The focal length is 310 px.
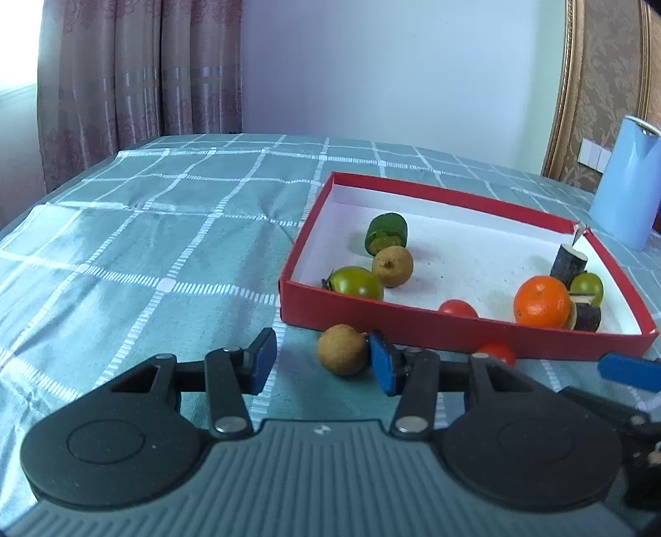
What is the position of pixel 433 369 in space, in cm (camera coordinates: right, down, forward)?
(3.4, 3.3, 8.7)

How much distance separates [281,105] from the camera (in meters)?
1.127

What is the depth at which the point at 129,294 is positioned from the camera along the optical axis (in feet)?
0.618

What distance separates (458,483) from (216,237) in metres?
0.252

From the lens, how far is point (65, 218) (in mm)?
272

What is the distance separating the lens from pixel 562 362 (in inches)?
6.25

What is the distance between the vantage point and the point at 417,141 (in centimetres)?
104.0

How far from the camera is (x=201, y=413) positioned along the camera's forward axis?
12.5cm

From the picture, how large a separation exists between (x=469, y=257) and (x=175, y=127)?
962 millimetres

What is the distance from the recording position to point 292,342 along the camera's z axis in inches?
6.79

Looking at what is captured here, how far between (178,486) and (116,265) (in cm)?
22.7

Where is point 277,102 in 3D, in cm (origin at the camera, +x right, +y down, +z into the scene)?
(-18.0, -64.4, 112.4)

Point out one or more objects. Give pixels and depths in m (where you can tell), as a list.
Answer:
- red tomato (496, 352)
- teal checked cloth (145, 248): 0.235 m
- red tray (455, 329): 0.158 m
- blue kettle (626, 182)
- brown round fruit (342, 349): 0.140 m

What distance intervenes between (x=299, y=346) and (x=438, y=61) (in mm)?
1095

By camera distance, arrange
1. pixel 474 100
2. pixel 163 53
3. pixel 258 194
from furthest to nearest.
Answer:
pixel 474 100
pixel 163 53
pixel 258 194

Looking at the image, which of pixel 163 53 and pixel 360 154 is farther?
pixel 163 53

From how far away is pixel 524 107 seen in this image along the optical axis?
816 millimetres
